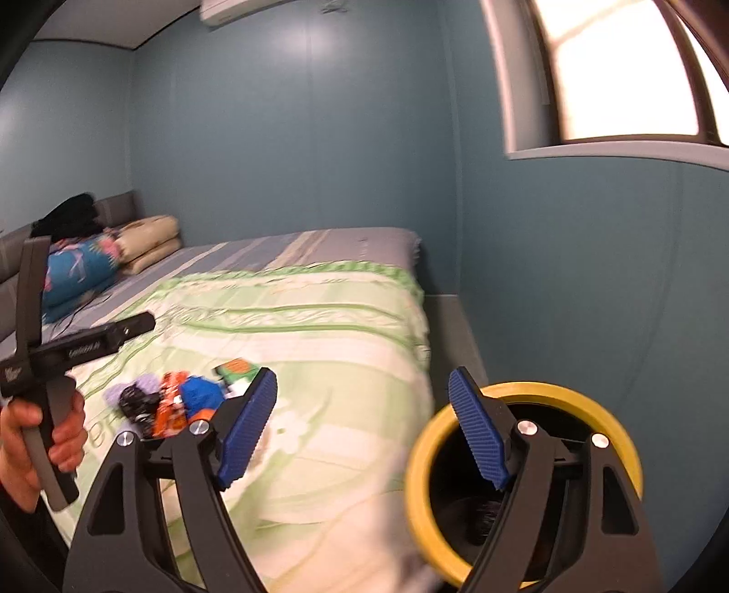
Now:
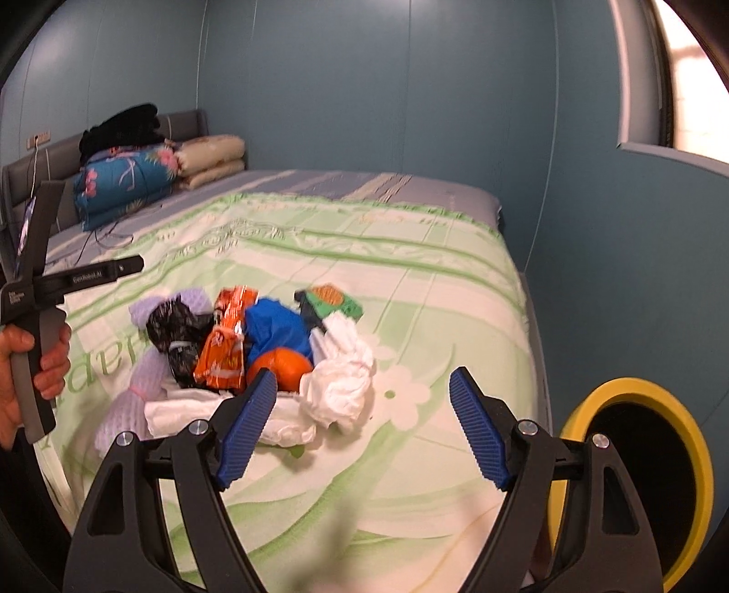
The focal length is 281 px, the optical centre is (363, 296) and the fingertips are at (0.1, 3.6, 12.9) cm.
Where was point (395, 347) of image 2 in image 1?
[287, 397]
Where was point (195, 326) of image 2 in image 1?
[150, 402]
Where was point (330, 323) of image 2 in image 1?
[236, 388]
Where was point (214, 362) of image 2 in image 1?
[165, 425]
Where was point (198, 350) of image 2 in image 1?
[154, 418]
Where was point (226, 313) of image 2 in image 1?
[168, 390]
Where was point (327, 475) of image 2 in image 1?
[241, 487]
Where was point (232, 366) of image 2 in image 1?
[179, 426]
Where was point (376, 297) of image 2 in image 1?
[277, 360]
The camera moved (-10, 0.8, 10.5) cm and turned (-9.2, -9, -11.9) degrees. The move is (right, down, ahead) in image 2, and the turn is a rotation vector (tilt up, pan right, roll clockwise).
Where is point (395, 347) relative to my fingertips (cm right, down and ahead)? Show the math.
Match in image 1: (287, 397)
Lens distortion: too large to triangulate
Depth ≈ 29.2 cm
Right of the camera = (x - centre x) * depth / focal length = (395 - 363) * 29.2 / 281 = 3.3 cm
Down from the camera = (y - centre y) * depth / focal length = (347 - 296) * 29.2 / 281 = 5.3 cm
From the fingertips = (right, down, depth) - fingertips = (3.3, 5.3, 29.2) - (0.1, 3.6, 12.9) = (3.2, 1.7, 16.3) cm
Would closing now pinch that exact spot? no
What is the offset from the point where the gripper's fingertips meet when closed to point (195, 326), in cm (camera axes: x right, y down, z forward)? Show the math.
Match in image 1: (150, 402)
Lens distortion: too large to triangulate
Depth ≈ 24.5 cm
Right of the camera ≈ -16.9 cm
Down from the camera ≈ 3.1 cm
From the fingertips = (right, down, depth) - fingertips = (-16.9, 3.1, 24.5) - (0.1, 3.6, 12.9) = (-17.0, -0.5, 11.6) cm
Would closing now pinch that exact spot? no
